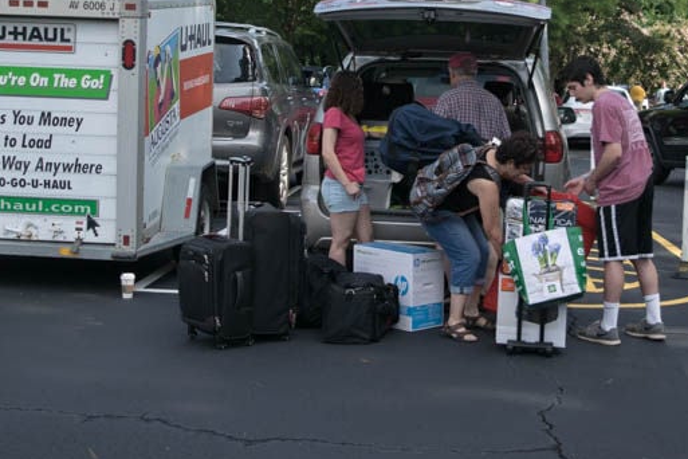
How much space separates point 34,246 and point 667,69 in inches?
1667

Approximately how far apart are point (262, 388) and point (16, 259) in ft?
14.6

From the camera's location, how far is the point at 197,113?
31.2 ft

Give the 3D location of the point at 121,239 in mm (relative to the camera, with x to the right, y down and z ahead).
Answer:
(-1592, 66, 8373)

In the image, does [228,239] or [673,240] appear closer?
[228,239]

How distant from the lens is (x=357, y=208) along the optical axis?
7.81m

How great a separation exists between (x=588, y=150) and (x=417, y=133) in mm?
17268

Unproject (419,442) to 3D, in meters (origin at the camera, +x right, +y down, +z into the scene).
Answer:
(0.35, 0.97, 5.29)

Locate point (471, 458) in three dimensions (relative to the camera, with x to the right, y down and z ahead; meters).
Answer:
(0.56, 1.00, 5.07)

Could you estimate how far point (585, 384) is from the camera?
6276 millimetres

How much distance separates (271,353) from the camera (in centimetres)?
693

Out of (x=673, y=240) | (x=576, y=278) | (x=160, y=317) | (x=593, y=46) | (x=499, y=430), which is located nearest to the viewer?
(x=499, y=430)

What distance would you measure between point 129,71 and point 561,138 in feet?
10.2

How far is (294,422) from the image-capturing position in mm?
5586

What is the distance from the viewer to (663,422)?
559 centimetres

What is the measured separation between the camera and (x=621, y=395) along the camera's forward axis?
6066mm

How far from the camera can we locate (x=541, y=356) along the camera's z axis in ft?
22.6

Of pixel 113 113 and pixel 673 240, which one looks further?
pixel 673 240

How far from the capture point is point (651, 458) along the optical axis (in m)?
5.07

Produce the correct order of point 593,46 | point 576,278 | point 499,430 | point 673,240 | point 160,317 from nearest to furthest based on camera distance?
point 499,430, point 576,278, point 160,317, point 673,240, point 593,46

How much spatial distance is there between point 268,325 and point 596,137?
91.9 inches

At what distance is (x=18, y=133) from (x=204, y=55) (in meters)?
1.78

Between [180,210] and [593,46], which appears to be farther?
[593,46]
